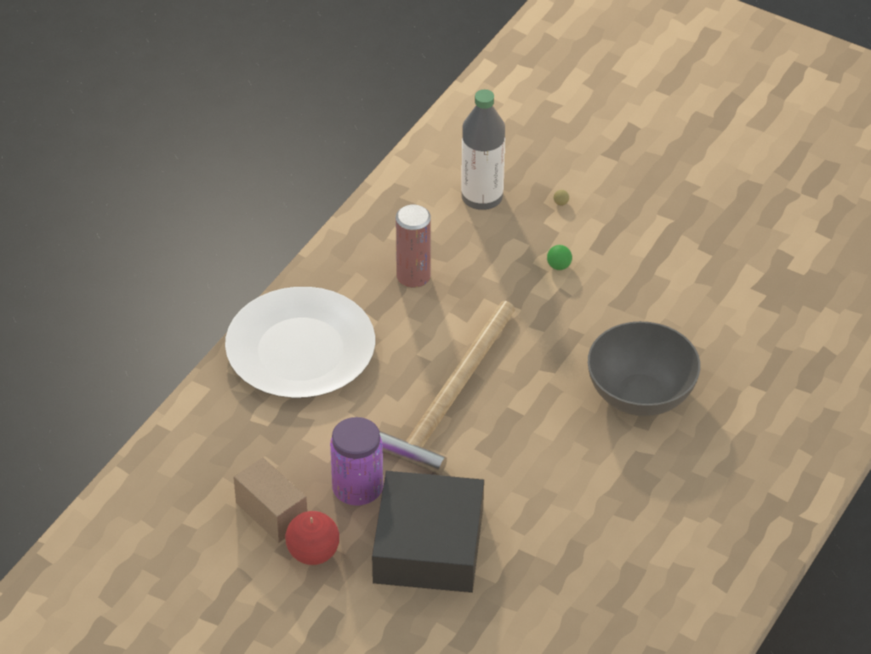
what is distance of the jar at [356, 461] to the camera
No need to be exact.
3.3 m.

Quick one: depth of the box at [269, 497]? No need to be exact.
3.3 m.

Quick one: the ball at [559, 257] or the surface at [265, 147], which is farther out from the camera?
The surface at [265, 147].

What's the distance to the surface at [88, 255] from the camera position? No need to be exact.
4.6 m.

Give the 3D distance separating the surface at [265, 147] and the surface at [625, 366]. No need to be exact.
1.5 m.

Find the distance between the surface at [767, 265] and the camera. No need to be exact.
3.7 m.

